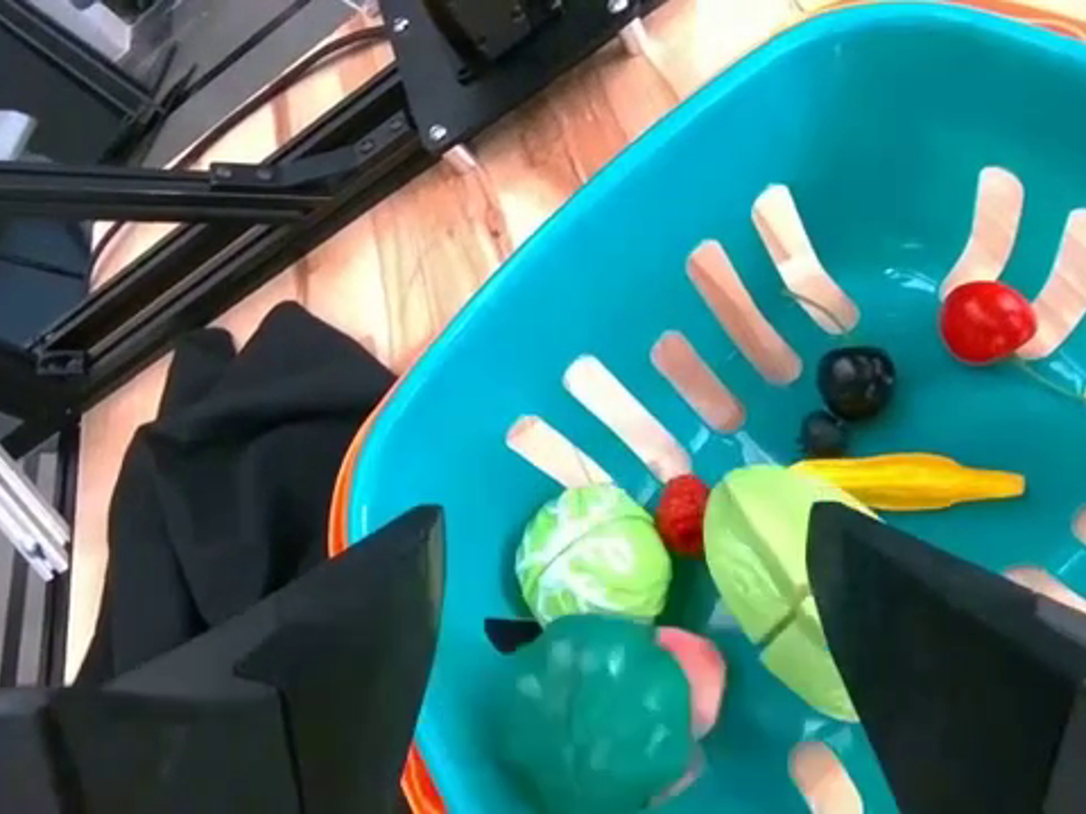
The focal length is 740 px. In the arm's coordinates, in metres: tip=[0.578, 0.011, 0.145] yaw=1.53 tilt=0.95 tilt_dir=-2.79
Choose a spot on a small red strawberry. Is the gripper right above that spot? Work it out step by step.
Small red strawberry: at (684, 494)
Where the gripper would land: (800, 648)
Error right in the image ≈ -0.035 m
Error up in the image ≈ 0.058 m
Image right, in the arm's axes = (cos(yaw), sin(yaw)) = (cos(1.53), sin(1.53)) = (0.041, 0.999)
Image up, in the arm's axes = (-sin(yaw), cos(yaw)) = (-0.999, 0.041)
Move = error right × image right + error up × image up = -0.035 × (0.041, 0.999) + 0.058 × (-0.999, 0.041) = (-0.059, -0.033) m
Target = tip + move = (0.578, 0.011) + (-0.059, -0.033) = (0.519, -0.022) m
Length of the move = √((-0.059)² + (-0.033)²) = 0.068 m
Lined up (within 0.02 m)? 0.068 ≥ 0.02, so no
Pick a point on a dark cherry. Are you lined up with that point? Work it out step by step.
Dark cherry: at (856, 369)
Where the gripper would land: (800, 648)
Error right in the image ≈ 0.027 m
Error up in the image ≈ 0.086 m
Image right, in the arm's axes = (cos(yaw), sin(yaw)) = (cos(1.53), sin(1.53)) = (0.041, 0.999)
Image up, in the arm's axes = (-sin(yaw), cos(yaw)) = (-0.999, 0.041)
Move = error right × image right + error up × image up = 0.027 × (0.041, 0.999) + 0.086 × (-0.999, 0.041) = (-0.085, 0.030) m
Target = tip + move = (0.578, 0.011) + (-0.085, 0.030) = (0.493, 0.041) m
Length of the move = √((-0.085)² + 0.030²) = 0.090 m
Lined up (within 0.02 m)? 0.090 ≥ 0.02, so no
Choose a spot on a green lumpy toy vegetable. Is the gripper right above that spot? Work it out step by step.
Green lumpy toy vegetable: at (593, 722)
Where the gripper would land: (800, 648)
Error right in the image ≈ -0.048 m
Error up in the image ≈ -0.017 m
Image right, in the arm's axes = (cos(yaw), sin(yaw)) = (cos(1.53), sin(1.53)) = (0.041, 0.999)
Image up, in the arm's axes = (-sin(yaw), cos(yaw)) = (-0.999, 0.041)
Move = error right × image right + error up × image up = -0.048 × (0.041, 0.999) + (-0.017) × (-0.999, 0.041) = (0.015, -0.049) m
Target = tip + move = (0.578, 0.011) + (0.015, -0.049) = (0.593, -0.038) m
Length of the move = √(0.015² + (-0.049)²) = 0.051 m
Lined up (within 0.02 m)? 0.051 ≥ 0.02, so no
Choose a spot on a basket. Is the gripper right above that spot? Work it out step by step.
Basket: at (910, 116)
Where the gripper would land: (800, 648)
Error right in the image ≈ 0.057 m
Error up in the image ≈ 0.136 m
Image right, in the arm's axes = (cos(yaw), sin(yaw)) = (cos(1.53), sin(1.53)) = (0.041, 0.999)
Image up, in the arm's axes = (-sin(yaw), cos(yaw)) = (-0.999, 0.041)
Move = error right × image right + error up × image up = 0.057 × (0.041, 0.999) + 0.136 × (-0.999, 0.041) = (-0.134, 0.063) m
Target = tip + move = (0.578, 0.011) + (-0.134, 0.063) = (0.444, 0.074) m
Length of the move = √((-0.134)² + 0.063²) = 0.148 m
Lined up (within 0.02 m)? 0.148 ≥ 0.02, so no
